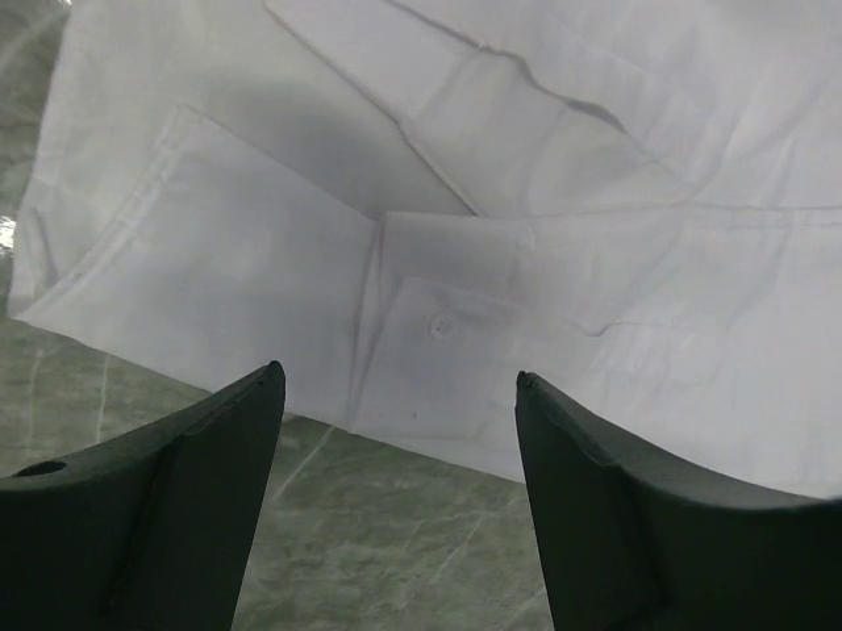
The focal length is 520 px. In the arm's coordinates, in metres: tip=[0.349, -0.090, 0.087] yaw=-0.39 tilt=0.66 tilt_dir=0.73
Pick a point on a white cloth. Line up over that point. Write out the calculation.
White cloth: pixel (232, 210)
Going straight down, the gripper lands at: (352, 315)
Offset right in the image ≈ -0.043 m
Offset up in the image ≈ 0.043 m
Image right, in the arm's axes = (cos(yaw), sin(yaw)) = (cos(-0.39), sin(-0.39)) = (0.925, -0.380)
Image up, in the arm's axes = (-sin(yaw), cos(yaw)) = (0.380, 0.925)
Move = offset right * image right + offset up * image up = -0.043 * (0.925, -0.380) + 0.043 * (0.380, 0.925) = (-0.023, 0.056) m
Target = tip + move = (0.349, -0.090) + (-0.023, 0.056) = (0.326, -0.034) m
Distance to move = sqrt((-0.023)^2 + 0.056^2) = 0.061 m
Lined up before moving (within 0.02 m)? 0.061 >= 0.02, so no
